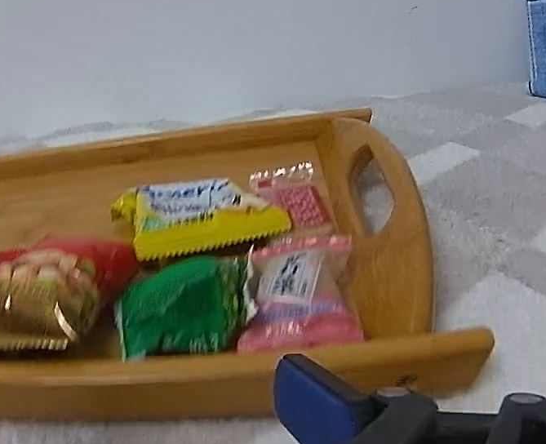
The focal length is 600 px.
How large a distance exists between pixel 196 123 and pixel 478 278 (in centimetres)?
35.7

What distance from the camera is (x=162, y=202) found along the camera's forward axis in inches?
12.31

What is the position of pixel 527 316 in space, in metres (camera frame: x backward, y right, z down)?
(-0.250, 0.114, 0.040)

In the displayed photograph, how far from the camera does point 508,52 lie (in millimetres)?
619

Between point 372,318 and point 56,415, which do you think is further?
point 372,318

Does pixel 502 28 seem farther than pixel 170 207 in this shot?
Yes

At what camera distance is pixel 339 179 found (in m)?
0.34

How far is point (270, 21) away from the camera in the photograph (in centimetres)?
59.4

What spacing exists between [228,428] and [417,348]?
0.237 ft

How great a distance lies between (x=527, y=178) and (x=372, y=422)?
0.32m

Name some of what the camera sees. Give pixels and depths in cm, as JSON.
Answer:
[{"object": "bamboo tray", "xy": [42, 401], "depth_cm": 20.6}, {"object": "gold-red bag", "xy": [34, 295], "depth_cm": 22.0}]

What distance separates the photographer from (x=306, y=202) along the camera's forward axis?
0.32 m

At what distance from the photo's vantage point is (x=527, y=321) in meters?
0.25

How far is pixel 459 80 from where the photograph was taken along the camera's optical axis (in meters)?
0.63

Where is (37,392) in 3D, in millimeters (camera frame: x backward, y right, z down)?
(-203, -83, 63)

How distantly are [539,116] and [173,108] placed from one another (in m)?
0.37

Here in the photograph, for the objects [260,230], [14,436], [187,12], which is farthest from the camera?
[187,12]

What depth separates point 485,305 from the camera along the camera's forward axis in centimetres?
26.0
